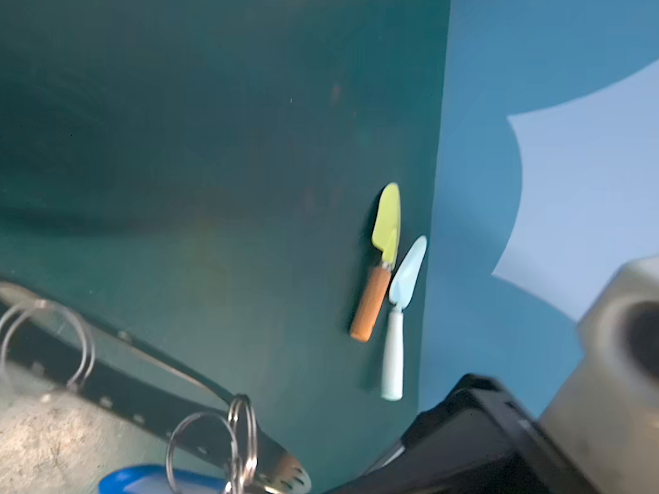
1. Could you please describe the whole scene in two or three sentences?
Two small spatula-like tools lie side by side, one with a yellow blade and an orange-brown handle, the other with a pale blue blade and a whitish handle. Next to them is a blue area with a paler, curved-edged shape on it. Metal rings, a dark strip with holes and some black and pale parts show along the lower and right edges of the view.
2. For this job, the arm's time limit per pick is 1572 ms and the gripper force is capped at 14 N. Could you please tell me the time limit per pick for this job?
The time limit per pick is 1572 ms.
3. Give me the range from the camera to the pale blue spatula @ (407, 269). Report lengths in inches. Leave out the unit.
22.6
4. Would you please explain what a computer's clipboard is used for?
A clipboard temporarily holds copied or cut content so that it can be pasted somewhere else.
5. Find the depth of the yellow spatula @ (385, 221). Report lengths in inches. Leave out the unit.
20.6
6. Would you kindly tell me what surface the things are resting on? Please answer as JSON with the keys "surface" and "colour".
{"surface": "smooth, flat surface", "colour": "dark green"}
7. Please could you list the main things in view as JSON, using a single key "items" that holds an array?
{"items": ["spatula-like tool with a yellow blade and orange-brown handle", "spatula-like tool with a pale blue blade and whitish handle", "metal rings", "dark strip with holes", "bright blue object at the lower edge", "black part at the lower edge", "pale part with a dark round opening"]}
